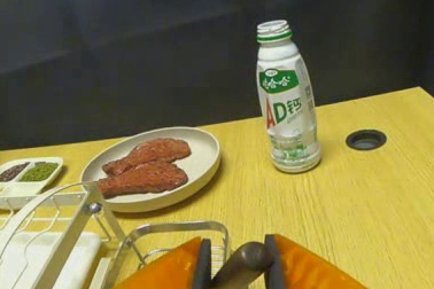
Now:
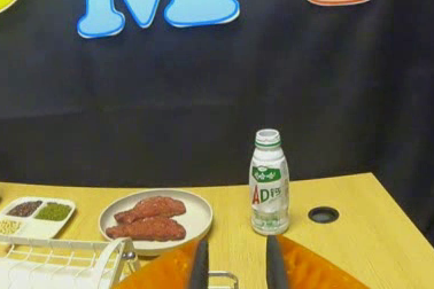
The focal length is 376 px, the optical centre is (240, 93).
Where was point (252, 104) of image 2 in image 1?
[258, 13]
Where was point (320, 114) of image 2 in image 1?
[345, 17]
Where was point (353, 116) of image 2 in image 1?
[386, 21]
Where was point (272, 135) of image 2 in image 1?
[278, 26]
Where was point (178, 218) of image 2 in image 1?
[180, 162]
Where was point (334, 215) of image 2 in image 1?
[381, 139]
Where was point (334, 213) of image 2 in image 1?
[381, 138]
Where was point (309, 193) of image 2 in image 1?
[345, 116]
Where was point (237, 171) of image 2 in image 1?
[249, 93]
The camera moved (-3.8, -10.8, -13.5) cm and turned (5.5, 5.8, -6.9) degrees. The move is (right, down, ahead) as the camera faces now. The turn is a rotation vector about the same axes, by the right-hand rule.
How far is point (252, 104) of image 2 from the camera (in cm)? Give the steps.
In image 1: (258, 13)
Lens distortion: too large to triangulate
Depth ≈ 73.8 cm
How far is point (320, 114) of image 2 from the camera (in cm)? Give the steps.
In image 1: (345, 17)
Lens distortion: too large to triangulate
Depth ≈ 75.0 cm
